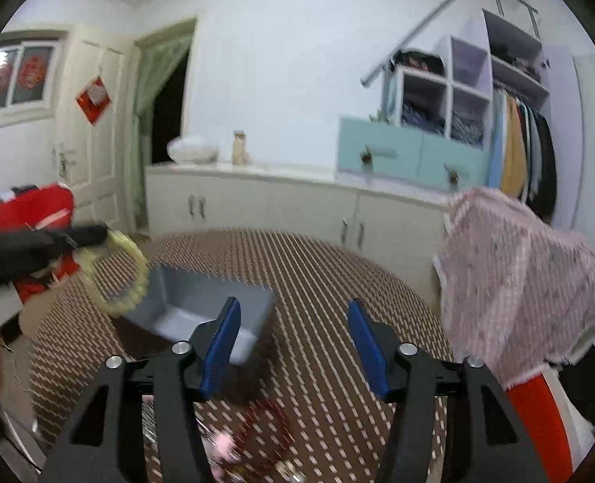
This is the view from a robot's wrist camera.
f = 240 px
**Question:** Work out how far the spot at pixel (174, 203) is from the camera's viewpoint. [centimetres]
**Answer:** About 113.8 cm

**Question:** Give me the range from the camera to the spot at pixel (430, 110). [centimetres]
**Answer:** About 102.2 cm

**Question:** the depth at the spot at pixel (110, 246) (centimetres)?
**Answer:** About 14.0 cm

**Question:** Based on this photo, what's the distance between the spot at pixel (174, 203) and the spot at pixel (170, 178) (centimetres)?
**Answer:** About 13.2 cm

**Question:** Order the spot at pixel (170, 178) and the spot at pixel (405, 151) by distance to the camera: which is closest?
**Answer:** The spot at pixel (405, 151)

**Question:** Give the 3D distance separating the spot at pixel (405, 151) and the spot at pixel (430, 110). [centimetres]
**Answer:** About 43.1 cm

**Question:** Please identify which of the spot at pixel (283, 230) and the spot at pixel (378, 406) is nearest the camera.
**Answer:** The spot at pixel (378, 406)

